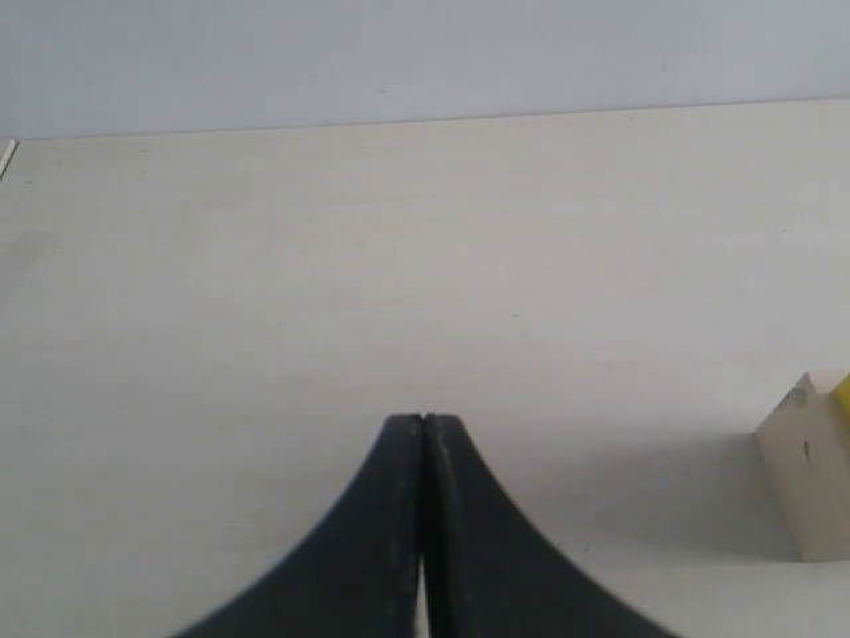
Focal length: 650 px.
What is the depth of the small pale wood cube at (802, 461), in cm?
38.2
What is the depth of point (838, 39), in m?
0.58
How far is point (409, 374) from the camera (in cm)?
46.2
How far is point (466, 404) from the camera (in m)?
0.45
